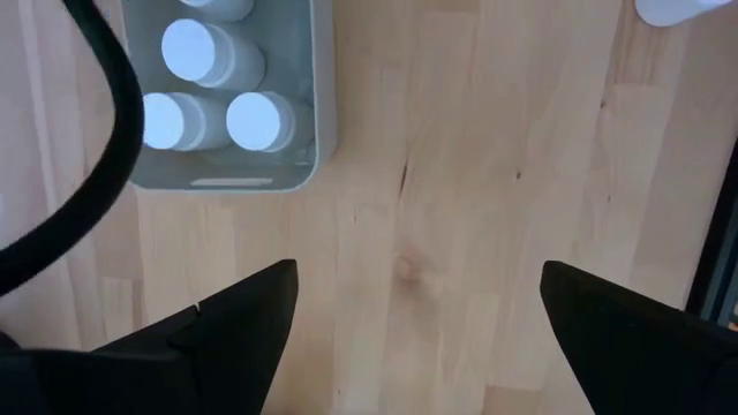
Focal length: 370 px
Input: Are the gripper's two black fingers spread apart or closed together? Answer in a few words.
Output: Spread apart
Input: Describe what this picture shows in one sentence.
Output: Two black gripper fingers are held above a light wooden table, with a grey bin of white bottles at the upper left and a black cable curving along the left side.
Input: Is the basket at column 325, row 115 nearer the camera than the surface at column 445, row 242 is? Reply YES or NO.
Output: YES
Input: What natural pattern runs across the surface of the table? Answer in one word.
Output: Woodgrain
